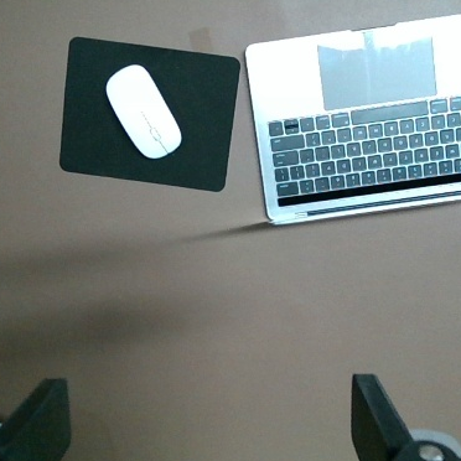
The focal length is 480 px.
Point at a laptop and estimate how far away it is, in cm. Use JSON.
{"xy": [381, 119], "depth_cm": 57.0}
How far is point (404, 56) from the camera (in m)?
0.560
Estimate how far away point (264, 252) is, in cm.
60.3
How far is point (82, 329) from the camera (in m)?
0.621
